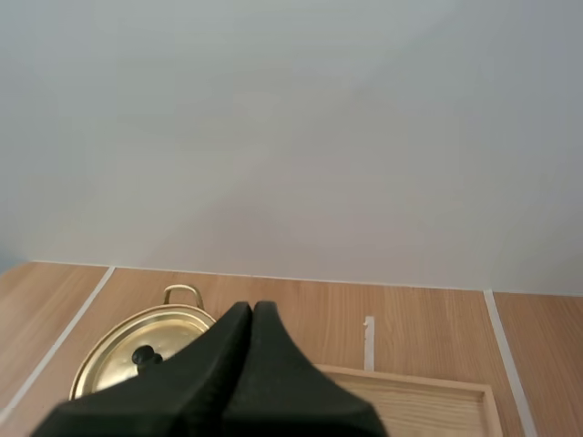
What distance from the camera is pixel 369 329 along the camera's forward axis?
0.478m

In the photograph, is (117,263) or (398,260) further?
(117,263)

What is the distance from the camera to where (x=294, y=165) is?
1.392ft

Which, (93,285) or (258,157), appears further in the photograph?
(93,285)

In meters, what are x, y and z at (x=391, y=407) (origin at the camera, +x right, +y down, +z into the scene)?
(0.108, 0.206, 0.389)

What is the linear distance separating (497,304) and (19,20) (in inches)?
26.11

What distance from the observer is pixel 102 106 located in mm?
418

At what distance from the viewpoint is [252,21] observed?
0.327 m

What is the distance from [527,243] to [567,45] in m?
0.234

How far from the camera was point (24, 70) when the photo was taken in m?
0.403

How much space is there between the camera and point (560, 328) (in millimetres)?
445

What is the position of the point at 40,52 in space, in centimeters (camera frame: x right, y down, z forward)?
(-27.8, -18.7, 38.4)

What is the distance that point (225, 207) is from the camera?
48.8 centimetres

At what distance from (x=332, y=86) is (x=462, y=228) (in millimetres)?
240

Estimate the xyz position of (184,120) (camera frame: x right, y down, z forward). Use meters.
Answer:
(-0.127, -0.118, 0.410)

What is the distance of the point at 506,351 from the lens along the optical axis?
430 mm

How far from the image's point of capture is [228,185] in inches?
18.22

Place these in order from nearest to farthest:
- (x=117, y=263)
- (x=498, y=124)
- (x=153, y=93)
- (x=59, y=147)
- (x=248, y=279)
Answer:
(x=498, y=124), (x=153, y=93), (x=59, y=147), (x=248, y=279), (x=117, y=263)

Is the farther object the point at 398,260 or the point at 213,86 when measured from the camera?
the point at 398,260

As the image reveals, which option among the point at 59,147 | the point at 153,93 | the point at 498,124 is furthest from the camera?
the point at 59,147

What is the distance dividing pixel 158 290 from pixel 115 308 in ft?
0.225

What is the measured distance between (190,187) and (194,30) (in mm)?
198

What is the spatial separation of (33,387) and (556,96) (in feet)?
2.278
